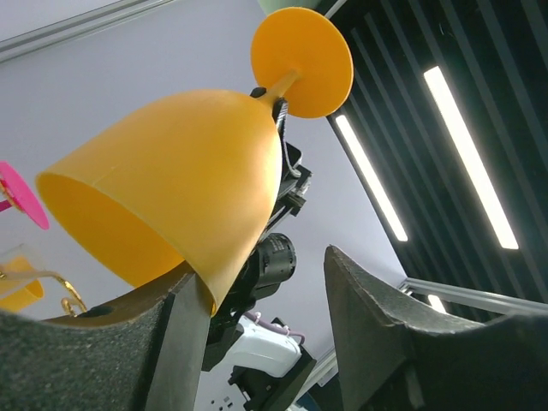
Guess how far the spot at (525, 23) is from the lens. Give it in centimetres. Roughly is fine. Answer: About 143 centimeters.
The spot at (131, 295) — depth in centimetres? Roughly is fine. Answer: About 9 centimeters.
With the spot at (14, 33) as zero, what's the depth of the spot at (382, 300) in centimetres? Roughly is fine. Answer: About -59 centimeters.
